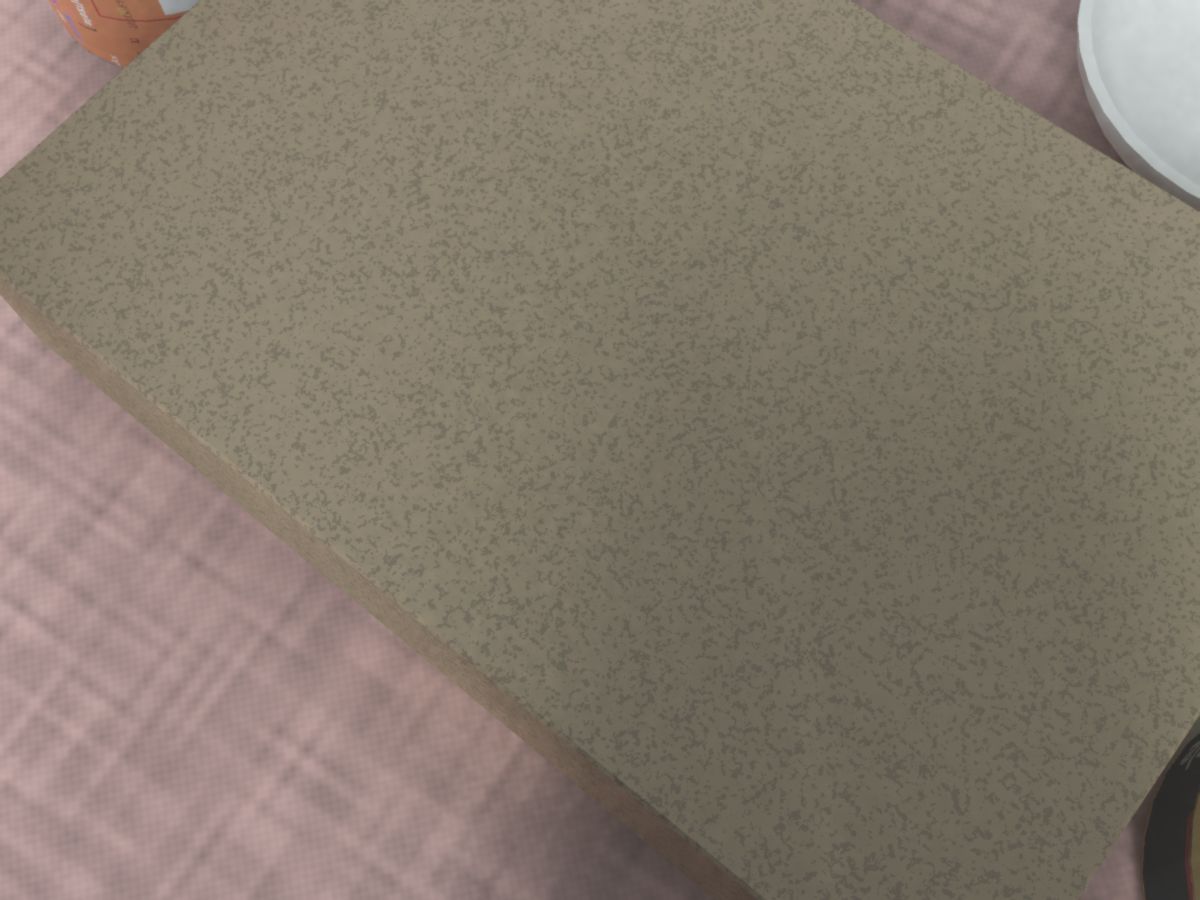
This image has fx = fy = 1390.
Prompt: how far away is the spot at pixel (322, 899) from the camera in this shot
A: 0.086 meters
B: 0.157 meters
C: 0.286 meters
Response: C: 0.286 meters

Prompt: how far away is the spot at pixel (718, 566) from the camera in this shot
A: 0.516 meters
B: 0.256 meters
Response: B: 0.256 meters

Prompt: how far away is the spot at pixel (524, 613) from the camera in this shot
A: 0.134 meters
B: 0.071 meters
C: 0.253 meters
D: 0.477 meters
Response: C: 0.253 meters

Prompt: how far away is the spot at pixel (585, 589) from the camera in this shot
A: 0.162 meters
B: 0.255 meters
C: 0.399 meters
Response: B: 0.255 meters

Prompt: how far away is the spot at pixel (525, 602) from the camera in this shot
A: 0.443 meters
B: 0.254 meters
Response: B: 0.254 meters

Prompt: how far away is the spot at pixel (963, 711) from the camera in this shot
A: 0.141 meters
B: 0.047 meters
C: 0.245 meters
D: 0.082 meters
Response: C: 0.245 meters

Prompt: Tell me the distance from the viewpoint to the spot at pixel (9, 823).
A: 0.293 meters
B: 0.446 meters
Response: A: 0.293 meters

